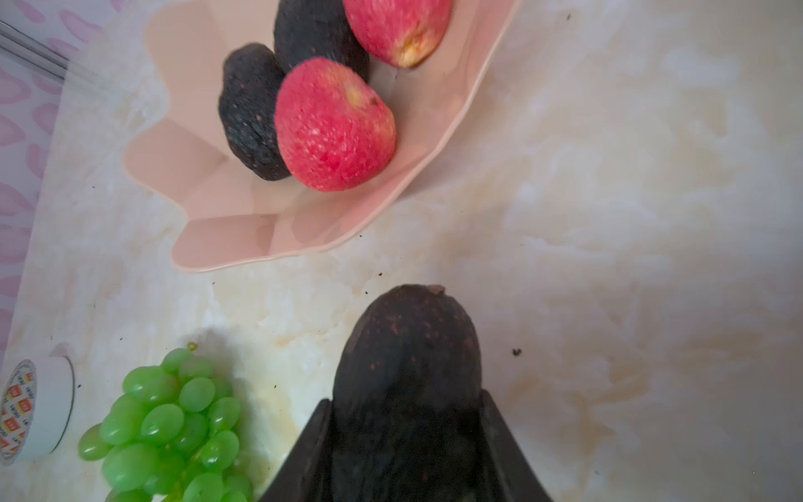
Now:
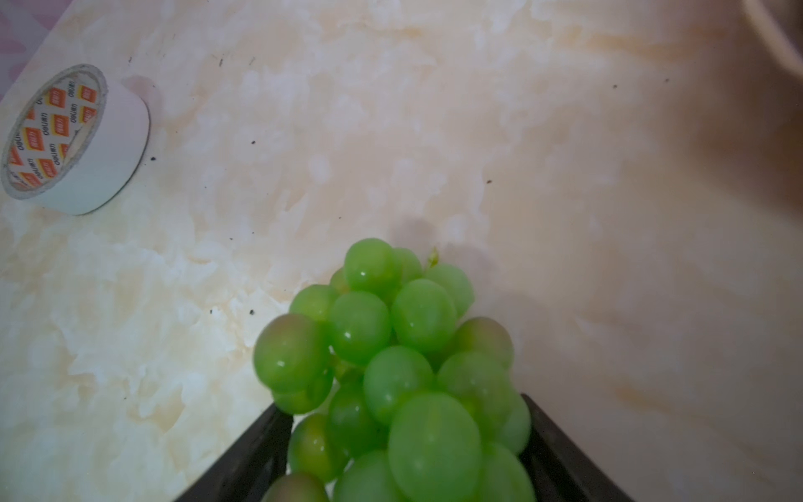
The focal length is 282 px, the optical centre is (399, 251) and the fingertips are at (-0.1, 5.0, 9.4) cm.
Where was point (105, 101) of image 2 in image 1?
[36, 375]
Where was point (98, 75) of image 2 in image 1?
[29, 363]
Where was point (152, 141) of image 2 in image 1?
[76, 375]
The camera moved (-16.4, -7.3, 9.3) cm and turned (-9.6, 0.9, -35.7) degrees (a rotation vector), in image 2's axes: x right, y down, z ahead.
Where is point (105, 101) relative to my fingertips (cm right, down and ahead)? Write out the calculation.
Same point in image 1: (36, 375)
Lens distortion: small
Corrected for the turn = (36, 375) rotated by (9.6, -0.9, 35.7) degrees = (31, 89)
Shift in x = 31 - 105 = -74 px
Pixels from centre = 31 - 399 = -368 px
Depth = (focal length * move right - pixels from centre * move ahead) / shift = (282 * (-16.4) - (-368) * 9.3) / (-74) = (-4624.8 - (-3422.4)) / (-74) = -1202.4 / (-74) = 16.2 cm
Right of the camera ~ -16.9 cm
Down from the camera ~ -8.1 cm
From the fingertips = (right, down, depth) - fingertips = (-16.9, -8.1, 16.2) - (-0.1, 5.0, 9.4) = (-16.8, -13.1, 6.8) cm
Would the fingertips close on that exact spot? no
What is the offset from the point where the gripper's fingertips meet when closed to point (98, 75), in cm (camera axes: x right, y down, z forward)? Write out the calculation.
Same point in image 1: (29, 363)
Lens distortion: small
Corrected for the turn = (29, 363) rotated by (9.6, -0.9, 35.7) degrees = (29, 74)
Shift in x = 29 - 98 = -69 px
Pixels from centre = 29 - 399 = -370 px
Depth = (focal length * move right - pixels from centre * move ahead) / shift = (282 * (-16.4) - (-370) * 9.3) / (-69) = (-4624.8 - (-3441)) / (-69) = -1183.8 / (-69) = 17.2 cm
Right of the camera ~ -18.4 cm
Down from the camera ~ -10.1 cm
From the fingertips = (right, down, depth) - fingertips = (-18.4, -10.1, 17.2) - (-0.1, 5.0, 9.4) = (-18.3, -15.1, 7.8) cm
Would the fingertips close on that exact spot? no
